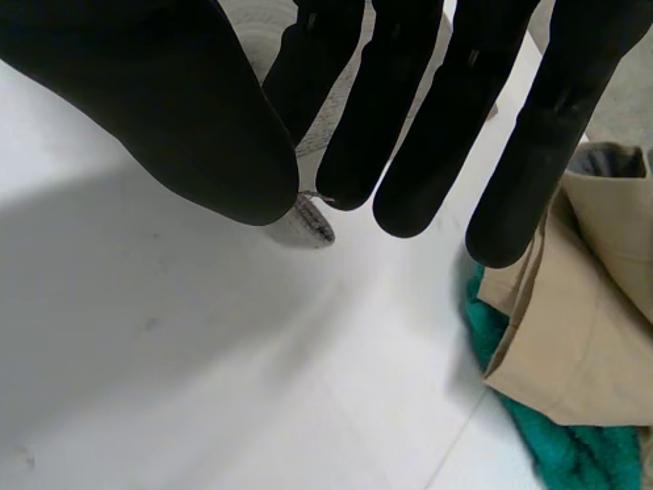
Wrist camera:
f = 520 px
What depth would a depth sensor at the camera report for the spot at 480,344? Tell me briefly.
The depth of the spot at 480,344 is 11.7 inches.
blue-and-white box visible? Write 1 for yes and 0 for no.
0
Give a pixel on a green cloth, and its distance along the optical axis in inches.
566,453, 11.5 inches
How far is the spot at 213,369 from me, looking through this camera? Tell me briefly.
Along the camera's viewing axis, the spot at 213,369 is 7.7 inches out.
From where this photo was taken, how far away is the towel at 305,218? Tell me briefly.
The towel at 305,218 has a depth from the camera of 9.9 inches.
